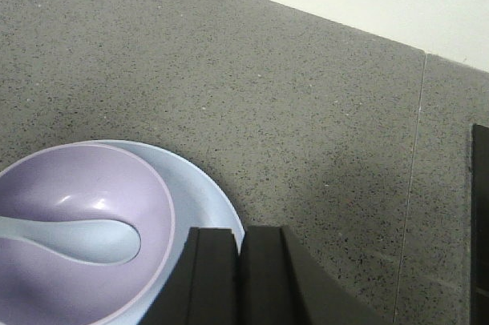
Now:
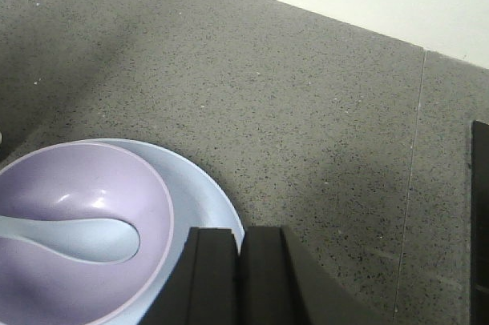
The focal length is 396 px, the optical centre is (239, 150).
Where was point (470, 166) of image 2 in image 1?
[470, 169]
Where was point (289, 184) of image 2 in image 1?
[290, 186]
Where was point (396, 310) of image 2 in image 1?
[396, 312]
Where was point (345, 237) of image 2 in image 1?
[346, 239]
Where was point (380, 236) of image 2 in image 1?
[380, 239]
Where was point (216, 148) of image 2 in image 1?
[216, 150]
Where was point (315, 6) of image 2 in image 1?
[316, 8]
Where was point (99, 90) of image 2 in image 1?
[100, 92]
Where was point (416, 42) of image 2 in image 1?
[417, 45]
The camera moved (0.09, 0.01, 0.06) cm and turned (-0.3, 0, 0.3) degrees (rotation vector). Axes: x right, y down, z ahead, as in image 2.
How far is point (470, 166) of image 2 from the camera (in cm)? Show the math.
In image 1: (470, 169)
Lens distortion: small
Corrected for the turn = (470, 169) rotated by (0.3, 0, -0.3) degrees = (470, 166)
Parallax in x = 470 - 470 = 0 px, too small to triangulate
Depth by eye ≈ 41.4 cm
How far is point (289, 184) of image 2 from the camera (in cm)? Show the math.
In image 1: (290, 186)
Lens distortion: small
Corrected for the turn = (290, 186) rotated by (0.3, 0, -0.3) degrees = (290, 184)
Parallax in x = 290 - 289 = 1 px, too small to triangulate
Depth by eye ≈ 37.2 cm
